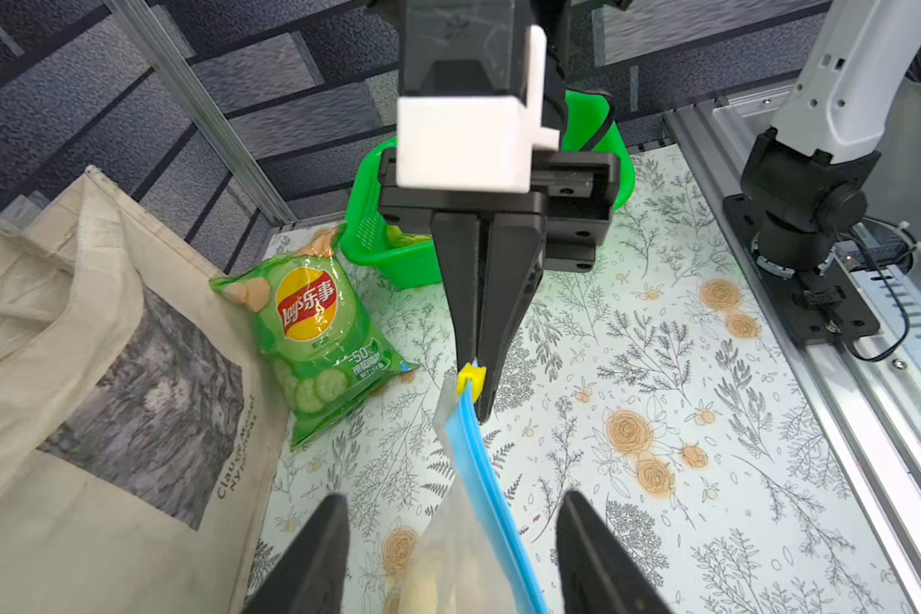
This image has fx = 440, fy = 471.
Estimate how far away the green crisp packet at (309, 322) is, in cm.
47.9
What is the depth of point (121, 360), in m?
0.318
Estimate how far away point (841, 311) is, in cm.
41.4
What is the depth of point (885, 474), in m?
0.336
